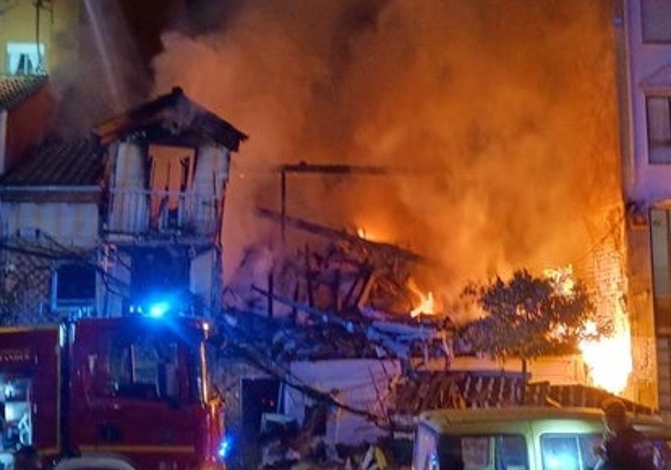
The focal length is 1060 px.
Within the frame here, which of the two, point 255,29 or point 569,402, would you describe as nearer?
point 569,402

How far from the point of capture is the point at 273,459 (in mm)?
18342

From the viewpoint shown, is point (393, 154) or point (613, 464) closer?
point (613, 464)

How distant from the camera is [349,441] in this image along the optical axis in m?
19.3

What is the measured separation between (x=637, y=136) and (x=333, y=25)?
9867 millimetres

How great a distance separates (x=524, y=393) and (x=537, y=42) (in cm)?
1167

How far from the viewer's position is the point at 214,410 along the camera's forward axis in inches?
441

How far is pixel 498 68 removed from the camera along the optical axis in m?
29.0

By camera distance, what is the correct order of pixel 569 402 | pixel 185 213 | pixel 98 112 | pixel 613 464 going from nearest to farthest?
pixel 613 464
pixel 569 402
pixel 185 213
pixel 98 112

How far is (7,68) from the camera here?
29.2 m

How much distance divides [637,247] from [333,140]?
32.2 feet

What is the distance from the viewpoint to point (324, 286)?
25671mm

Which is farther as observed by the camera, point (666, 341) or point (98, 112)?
point (98, 112)

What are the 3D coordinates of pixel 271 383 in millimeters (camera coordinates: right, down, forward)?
(-1235, 2829, 20435)

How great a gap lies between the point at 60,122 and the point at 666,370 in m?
16.2

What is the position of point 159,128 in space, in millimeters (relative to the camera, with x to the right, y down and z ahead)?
(-3910, -2358, 23269)

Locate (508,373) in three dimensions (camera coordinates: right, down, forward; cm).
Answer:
(333, 268, 2118)

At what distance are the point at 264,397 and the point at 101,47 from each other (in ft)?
45.7

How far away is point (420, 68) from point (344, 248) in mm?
6817

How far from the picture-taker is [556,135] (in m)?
27.6

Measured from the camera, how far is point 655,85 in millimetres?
24541

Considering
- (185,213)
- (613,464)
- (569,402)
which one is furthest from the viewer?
(185,213)

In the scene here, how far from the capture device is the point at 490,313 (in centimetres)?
2197
